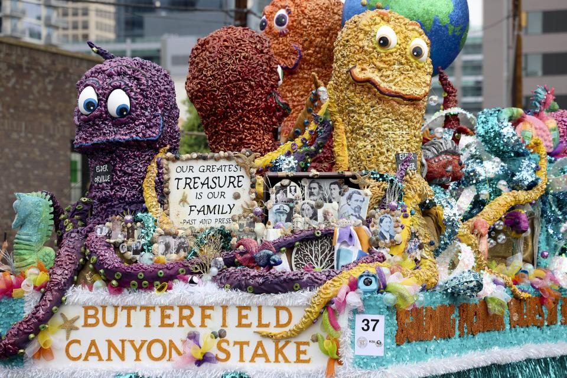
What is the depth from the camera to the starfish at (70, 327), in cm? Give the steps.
Edges: (66, 316), (66, 340)
True span parallel to the image plane ≈ 21.0 cm
Apparent span = 340 − 316 = 24 px
Focal length ≈ 1010 px
Distance from the camera = focal length × true span / apparent span = 1010 × 21.0 / 24 = 883.8 cm
